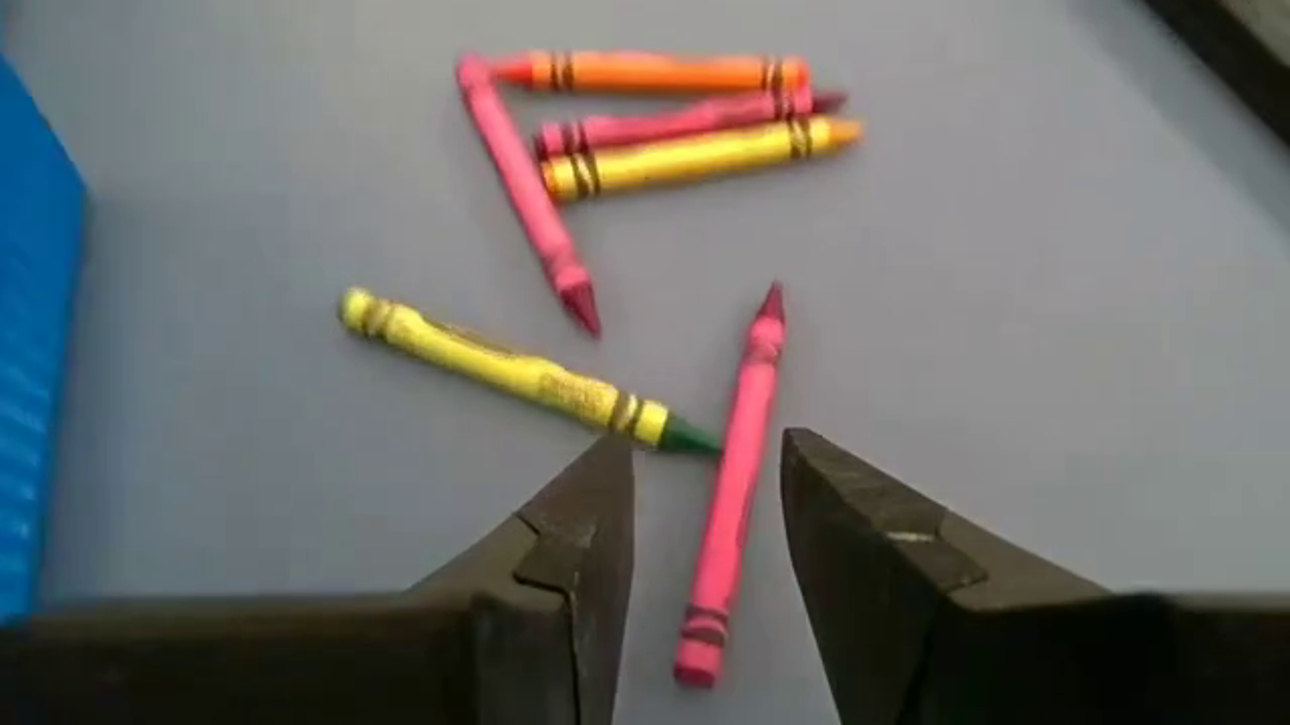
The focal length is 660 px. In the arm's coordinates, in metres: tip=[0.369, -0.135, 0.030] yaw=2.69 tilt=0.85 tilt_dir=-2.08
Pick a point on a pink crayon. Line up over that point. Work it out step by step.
Pink crayon: pixel (730, 486)
Spot straight below the gripper: (682, 523)
Offset right in the picture ≈ 0.010 m
Offset up in the picture ≈ 0.006 m
Picture right, in the arm's axes = (cos(yaw), sin(yaw)) = (cos(2.69), sin(2.69)) = (-0.900, 0.436)
Picture up, in the arm's axes = (-sin(yaw), cos(yaw)) = (-0.436, -0.900)
Move = offset right × picture right + offset up × picture up = 0.010 × (-0.900, 0.436) + 0.006 × (-0.436, -0.900) = (-0.012, -0.001) m
Goal = tip + move = (0.369, -0.135) + (-0.012, -0.001) = (0.357, -0.136) m
Length of the move = √((-0.012)² + (-0.001)²) = 0.012 m
Already lined up (within 0.02 m)? 0.012 < 0.02, so yes
